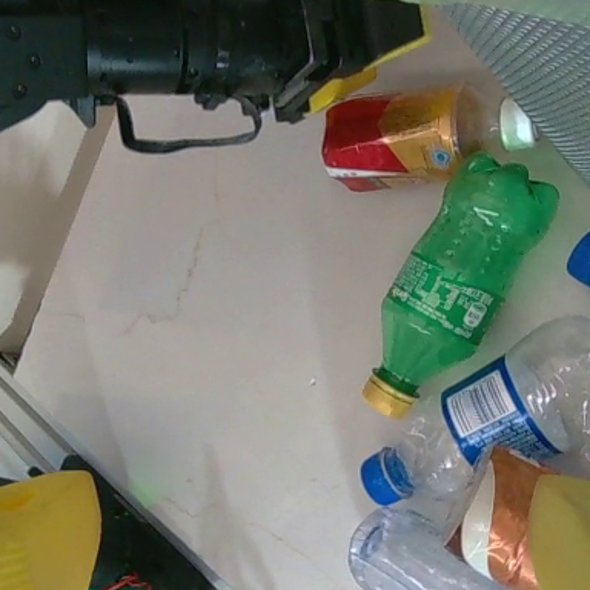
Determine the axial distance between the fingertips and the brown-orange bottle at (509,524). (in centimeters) Moving straight along its axis, the tool tip reaches the level of the brown-orange bottle at (509,524) after 11.5 cm.
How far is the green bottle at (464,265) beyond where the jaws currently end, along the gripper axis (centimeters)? The axial distance from the jaws to the green bottle at (464,265) is 23.1 cm.
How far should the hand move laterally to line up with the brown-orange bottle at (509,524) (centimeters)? Compared with the fingertips, the brown-orange bottle at (509,524) sits off to the side by 8.4 cm right.
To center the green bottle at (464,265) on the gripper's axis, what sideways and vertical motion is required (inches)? The sideways and vertical offset from the gripper's axis to the green bottle at (464,265) is 3.3 in right and 2.5 in down.
